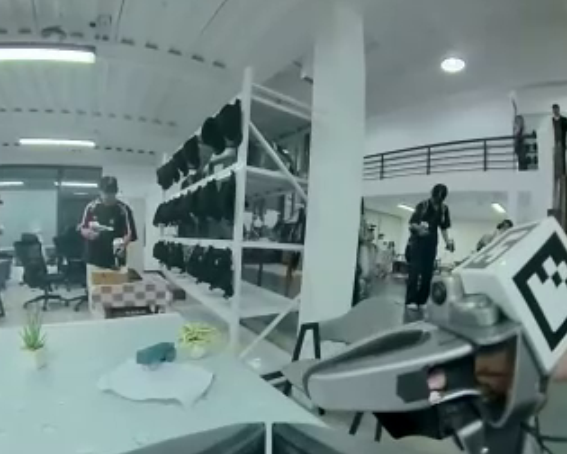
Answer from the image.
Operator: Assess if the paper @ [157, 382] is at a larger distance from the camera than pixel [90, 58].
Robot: no
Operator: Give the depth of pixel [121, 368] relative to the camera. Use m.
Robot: Roughly 0.5 m from the viewpoint.
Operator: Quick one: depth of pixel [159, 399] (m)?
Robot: Around 0.4 m.
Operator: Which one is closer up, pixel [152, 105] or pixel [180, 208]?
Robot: Pretty sure it's pixel [180, 208].
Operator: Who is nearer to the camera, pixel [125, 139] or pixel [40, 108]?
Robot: Pixel [40, 108] is closer.
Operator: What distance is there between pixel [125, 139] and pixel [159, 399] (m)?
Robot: It's about 5.4 m.
